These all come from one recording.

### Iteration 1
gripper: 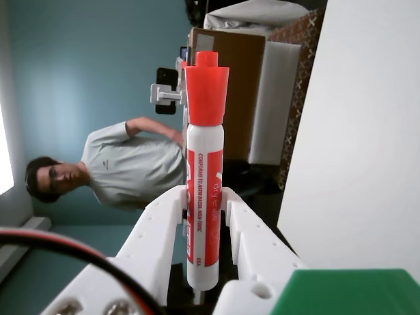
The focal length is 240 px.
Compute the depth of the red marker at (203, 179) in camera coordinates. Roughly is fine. about 0.14 m
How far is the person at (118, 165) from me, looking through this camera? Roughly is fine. about 1.24 m

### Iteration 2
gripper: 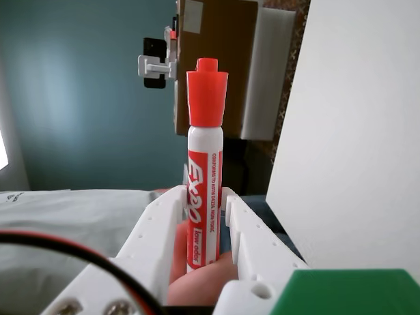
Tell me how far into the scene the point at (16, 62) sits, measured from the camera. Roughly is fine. about 3.01 m
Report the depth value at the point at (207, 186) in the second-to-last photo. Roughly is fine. about 0.14 m
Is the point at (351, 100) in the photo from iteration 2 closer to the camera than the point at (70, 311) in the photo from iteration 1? no
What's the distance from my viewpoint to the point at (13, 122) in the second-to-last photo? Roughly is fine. about 3.09 m
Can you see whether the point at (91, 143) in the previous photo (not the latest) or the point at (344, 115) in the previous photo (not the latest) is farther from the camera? the point at (91, 143) in the previous photo (not the latest)
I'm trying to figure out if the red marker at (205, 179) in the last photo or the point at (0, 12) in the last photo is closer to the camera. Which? the red marker at (205, 179) in the last photo
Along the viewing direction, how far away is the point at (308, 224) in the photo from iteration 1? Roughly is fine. about 0.43 m
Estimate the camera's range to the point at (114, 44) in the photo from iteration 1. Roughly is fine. about 3.15 m
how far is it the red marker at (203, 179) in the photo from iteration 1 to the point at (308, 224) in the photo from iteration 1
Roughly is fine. about 0.36 m
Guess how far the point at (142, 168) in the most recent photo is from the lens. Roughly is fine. about 4.08 m
